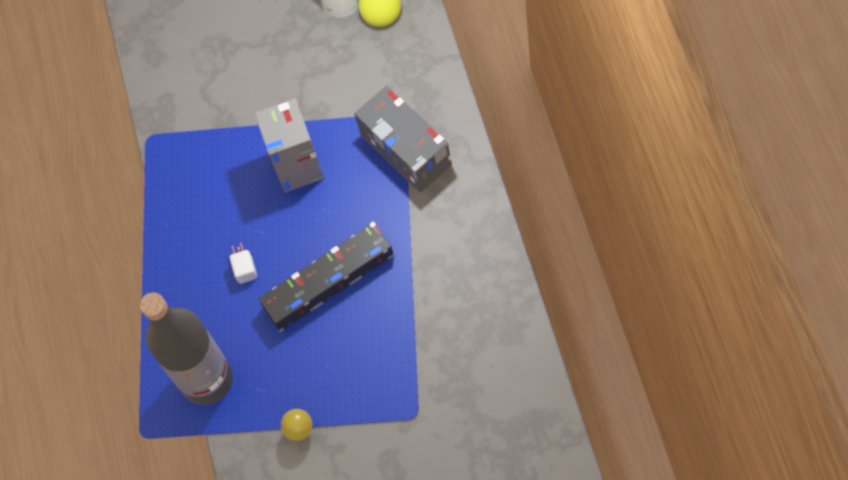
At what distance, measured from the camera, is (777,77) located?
3218 mm

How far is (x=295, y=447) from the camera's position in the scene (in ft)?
7.222

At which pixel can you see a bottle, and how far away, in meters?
(186, 351), 2.057 meters

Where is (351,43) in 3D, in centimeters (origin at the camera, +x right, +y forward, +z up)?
(-11.0, 243.7, 29.7)

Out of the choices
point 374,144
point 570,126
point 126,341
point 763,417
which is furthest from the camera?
point 126,341

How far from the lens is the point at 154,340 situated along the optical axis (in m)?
2.045

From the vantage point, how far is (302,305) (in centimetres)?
223.8

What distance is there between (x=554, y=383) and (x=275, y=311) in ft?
1.307

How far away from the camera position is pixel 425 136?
2.278m

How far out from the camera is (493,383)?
220.9cm

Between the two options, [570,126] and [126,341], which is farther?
[126,341]

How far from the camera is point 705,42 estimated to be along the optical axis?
326.3 centimetres

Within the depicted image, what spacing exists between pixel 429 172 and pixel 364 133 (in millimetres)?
119

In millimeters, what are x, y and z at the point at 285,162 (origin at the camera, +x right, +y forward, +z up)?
(-195, 2267, 109)

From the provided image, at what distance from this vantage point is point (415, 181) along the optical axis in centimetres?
230.0

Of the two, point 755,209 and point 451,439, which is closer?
point 755,209

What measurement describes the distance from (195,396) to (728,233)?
2.570ft

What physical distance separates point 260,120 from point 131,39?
34.6cm

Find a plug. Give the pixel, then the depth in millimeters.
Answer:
(243,265), 2277 millimeters
